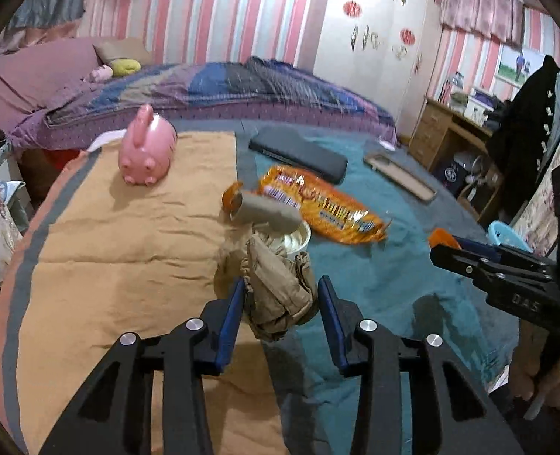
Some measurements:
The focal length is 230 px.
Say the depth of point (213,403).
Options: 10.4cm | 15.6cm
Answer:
10.4cm
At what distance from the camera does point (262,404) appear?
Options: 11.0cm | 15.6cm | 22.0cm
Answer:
11.0cm
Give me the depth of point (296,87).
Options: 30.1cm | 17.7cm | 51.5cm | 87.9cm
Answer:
87.9cm
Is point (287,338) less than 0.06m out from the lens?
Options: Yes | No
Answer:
No
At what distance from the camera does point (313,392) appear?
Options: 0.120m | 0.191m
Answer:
0.120m
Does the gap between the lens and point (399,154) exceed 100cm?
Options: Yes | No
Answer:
No
